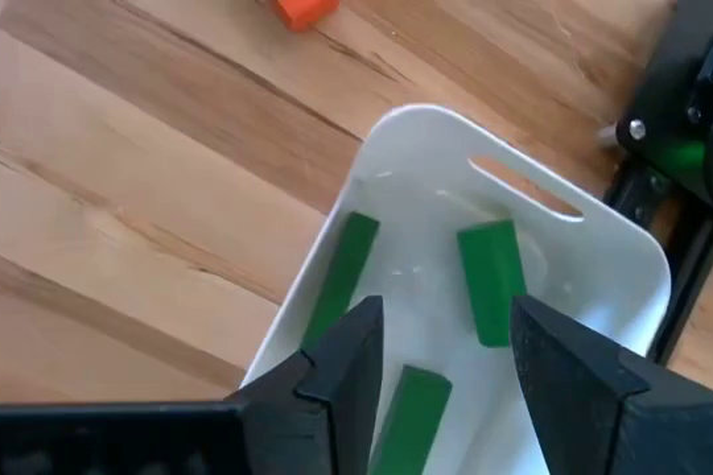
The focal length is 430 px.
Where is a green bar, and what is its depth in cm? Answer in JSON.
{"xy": [421, 395], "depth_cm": 22.1}
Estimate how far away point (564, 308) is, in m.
0.230
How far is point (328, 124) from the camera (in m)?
0.221
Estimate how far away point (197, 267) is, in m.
0.208
